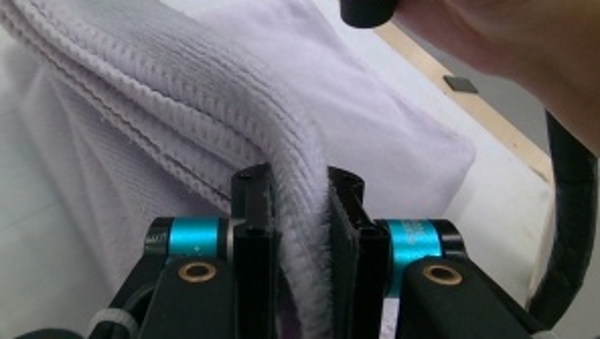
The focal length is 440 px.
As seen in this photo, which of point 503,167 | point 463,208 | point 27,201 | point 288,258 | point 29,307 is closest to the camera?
point 288,258

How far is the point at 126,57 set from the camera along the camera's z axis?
106 mm

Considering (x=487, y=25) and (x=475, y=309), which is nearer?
(x=475, y=309)

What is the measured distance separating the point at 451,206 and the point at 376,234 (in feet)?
0.79

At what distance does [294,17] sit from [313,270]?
0.849ft

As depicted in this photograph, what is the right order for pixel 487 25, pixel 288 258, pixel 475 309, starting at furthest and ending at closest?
pixel 487 25, pixel 288 258, pixel 475 309

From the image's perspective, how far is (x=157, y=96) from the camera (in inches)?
4.01

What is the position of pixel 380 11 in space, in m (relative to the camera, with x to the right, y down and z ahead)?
(0.033, -0.066, 0.189)

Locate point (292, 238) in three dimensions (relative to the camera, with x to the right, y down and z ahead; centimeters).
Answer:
(-0.2, 1.4, 8.8)

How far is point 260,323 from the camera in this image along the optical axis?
0.259 ft

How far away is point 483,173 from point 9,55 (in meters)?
0.32

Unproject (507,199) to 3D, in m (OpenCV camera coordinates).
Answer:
(0.154, 0.023, 0.346)

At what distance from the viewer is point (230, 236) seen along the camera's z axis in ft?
0.26

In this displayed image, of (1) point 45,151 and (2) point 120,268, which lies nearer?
(2) point 120,268

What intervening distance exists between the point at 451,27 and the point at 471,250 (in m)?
0.15

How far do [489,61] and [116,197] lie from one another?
0.17 meters

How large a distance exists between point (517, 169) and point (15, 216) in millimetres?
372

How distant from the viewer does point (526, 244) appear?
319mm

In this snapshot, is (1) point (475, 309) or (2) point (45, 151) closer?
(1) point (475, 309)

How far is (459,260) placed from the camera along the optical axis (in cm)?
8.0

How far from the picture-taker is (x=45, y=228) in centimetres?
15.3

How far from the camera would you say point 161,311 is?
0.06 m

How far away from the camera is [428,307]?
6.4 cm
